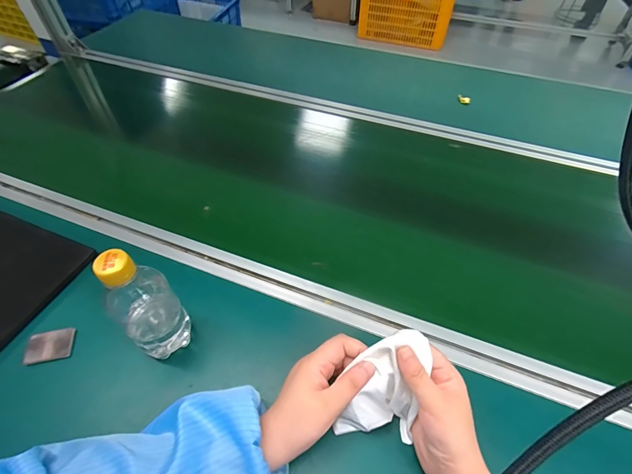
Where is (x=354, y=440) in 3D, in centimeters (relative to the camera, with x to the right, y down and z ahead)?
(3.9, 20.7, 35.7)

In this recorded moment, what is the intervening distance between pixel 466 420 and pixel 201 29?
142.9cm

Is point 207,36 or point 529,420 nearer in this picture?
point 529,420

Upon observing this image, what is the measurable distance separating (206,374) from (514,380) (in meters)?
0.354

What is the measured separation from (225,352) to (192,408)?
0.110 meters

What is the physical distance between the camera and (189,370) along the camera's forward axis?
40.4 cm

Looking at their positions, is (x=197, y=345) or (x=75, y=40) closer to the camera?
(x=197, y=345)

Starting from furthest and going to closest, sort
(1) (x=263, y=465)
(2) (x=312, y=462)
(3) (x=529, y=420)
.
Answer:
(3) (x=529, y=420) > (2) (x=312, y=462) > (1) (x=263, y=465)

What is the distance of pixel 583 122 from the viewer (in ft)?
2.556

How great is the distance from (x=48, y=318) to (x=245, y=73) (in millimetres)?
1203

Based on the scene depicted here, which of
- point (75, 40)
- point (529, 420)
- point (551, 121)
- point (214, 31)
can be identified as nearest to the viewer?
point (529, 420)

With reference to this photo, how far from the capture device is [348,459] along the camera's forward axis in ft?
1.139

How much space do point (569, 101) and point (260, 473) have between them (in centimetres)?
93.6

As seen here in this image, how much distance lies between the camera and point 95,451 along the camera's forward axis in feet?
0.980

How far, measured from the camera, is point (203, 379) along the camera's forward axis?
400 mm

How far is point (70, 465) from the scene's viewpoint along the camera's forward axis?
0.289m

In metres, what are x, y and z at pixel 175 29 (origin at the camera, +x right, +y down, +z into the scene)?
(-0.496, -0.729, 1.235)

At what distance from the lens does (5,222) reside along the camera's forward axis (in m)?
0.500

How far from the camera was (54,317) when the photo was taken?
44.7 cm

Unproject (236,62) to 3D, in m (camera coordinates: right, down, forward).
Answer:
(-0.310, -0.679, 1.368)

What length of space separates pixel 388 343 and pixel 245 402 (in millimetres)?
140

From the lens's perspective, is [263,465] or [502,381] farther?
[502,381]

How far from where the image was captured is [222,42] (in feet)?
4.319
